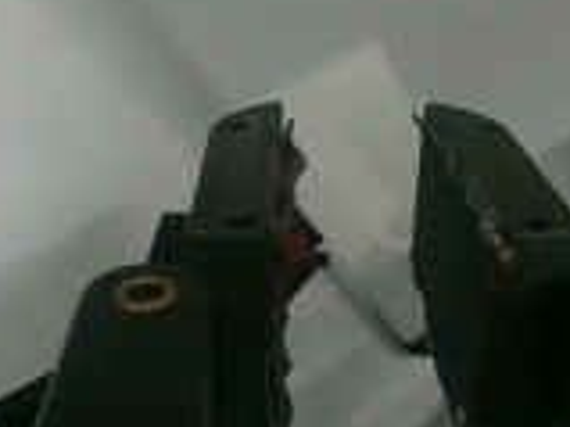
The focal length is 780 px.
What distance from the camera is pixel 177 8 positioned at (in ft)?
0.592

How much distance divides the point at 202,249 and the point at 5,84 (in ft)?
0.352

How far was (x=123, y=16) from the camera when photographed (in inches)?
6.99

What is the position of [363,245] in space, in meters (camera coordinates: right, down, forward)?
(0.016, 0.006, 0.158)

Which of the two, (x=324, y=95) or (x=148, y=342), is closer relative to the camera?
(x=148, y=342)

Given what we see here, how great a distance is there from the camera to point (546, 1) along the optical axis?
0.199 meters

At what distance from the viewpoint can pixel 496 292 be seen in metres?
0.077

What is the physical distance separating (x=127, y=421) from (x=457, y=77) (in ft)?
0.471

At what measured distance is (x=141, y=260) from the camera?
0.490 feet

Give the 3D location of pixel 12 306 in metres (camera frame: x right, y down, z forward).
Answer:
(-0.049, 0.017, 0.142)

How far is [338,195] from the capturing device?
162mm

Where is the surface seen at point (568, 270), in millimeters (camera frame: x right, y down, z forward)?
(27, 5, 75)

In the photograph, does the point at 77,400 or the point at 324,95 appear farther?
the point at 324,95

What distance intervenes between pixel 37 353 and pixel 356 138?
0.257 feet

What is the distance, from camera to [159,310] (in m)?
0.069

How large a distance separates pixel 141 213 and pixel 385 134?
0.056 m

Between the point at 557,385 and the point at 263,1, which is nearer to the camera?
the point at 557,385

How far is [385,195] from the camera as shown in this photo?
16.4 cm

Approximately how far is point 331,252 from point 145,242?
3.6cm

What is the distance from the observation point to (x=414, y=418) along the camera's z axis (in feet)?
0.466

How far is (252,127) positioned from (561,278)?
4.1cm
